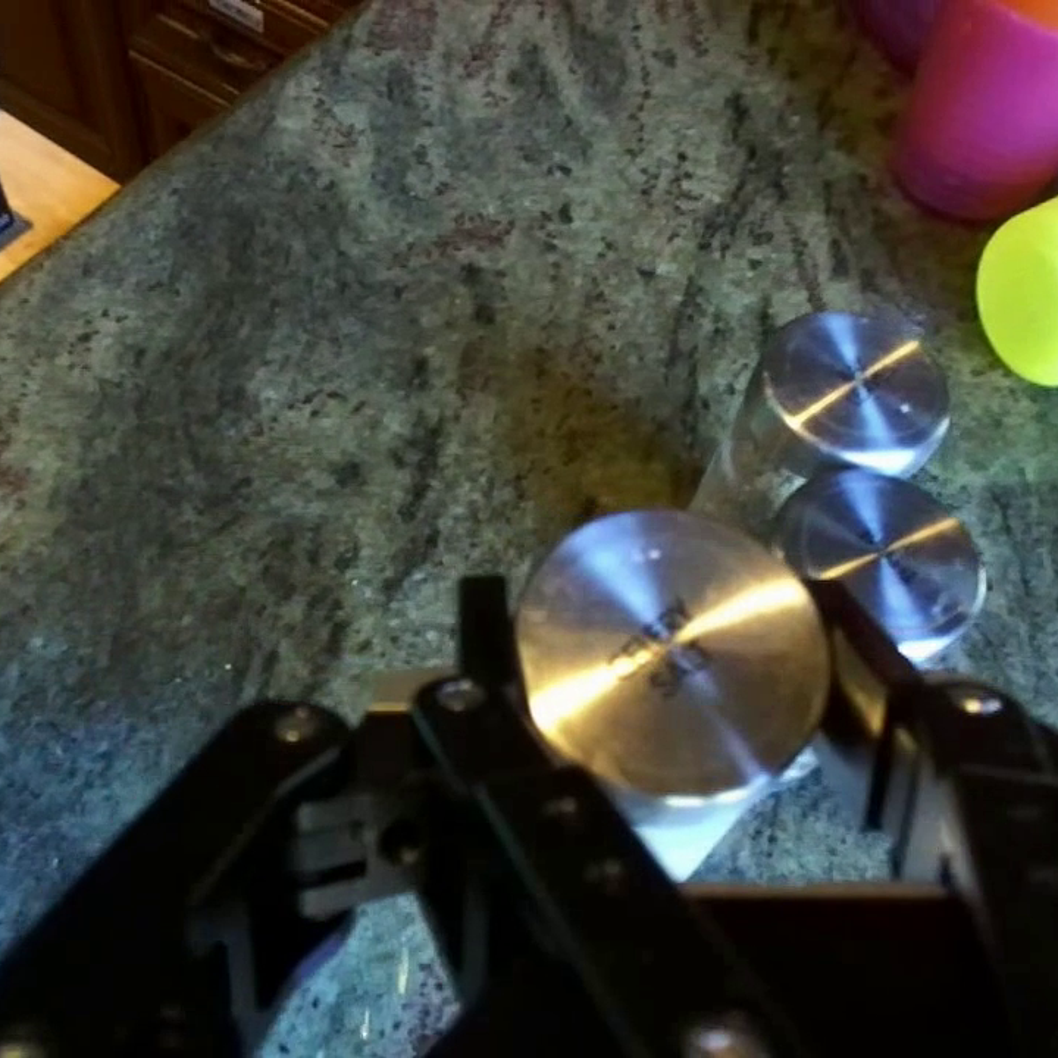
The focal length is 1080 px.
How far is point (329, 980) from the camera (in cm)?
25.6
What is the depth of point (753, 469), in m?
0.26
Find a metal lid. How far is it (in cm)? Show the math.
Pixel: (863, 534)
Endpoints: (803, 486), (972, 618)
Apparent span = sqrt((972 - 803)^2 + (618 - 486)^2) = 214 px
Real span ≈ 4.2 cm
Distance from the camera = focal length * real span / apparent span = 1080 * 4.2 / 214 = 21.2 cm
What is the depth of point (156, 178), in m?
0.39
